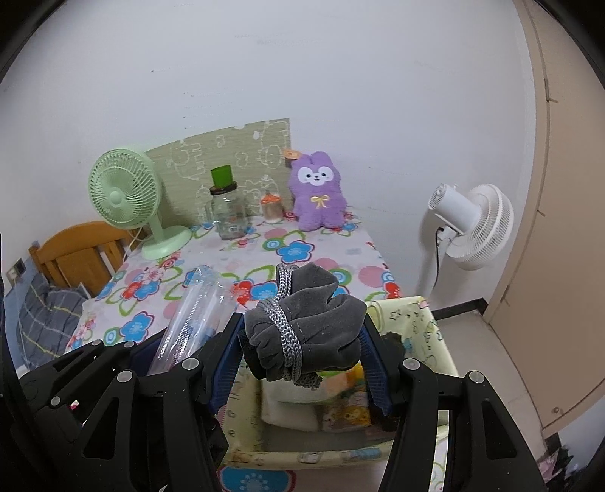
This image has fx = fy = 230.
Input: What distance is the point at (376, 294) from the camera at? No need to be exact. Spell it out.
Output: thirty-eight centimetres
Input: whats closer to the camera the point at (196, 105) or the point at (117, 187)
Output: the point at (117, 187)
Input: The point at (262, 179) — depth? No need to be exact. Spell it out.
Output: sixty-five centimetres
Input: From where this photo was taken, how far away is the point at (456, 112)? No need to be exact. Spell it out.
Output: fifty-three centimetres
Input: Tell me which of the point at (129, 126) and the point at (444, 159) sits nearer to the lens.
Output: the point at (129, 126)
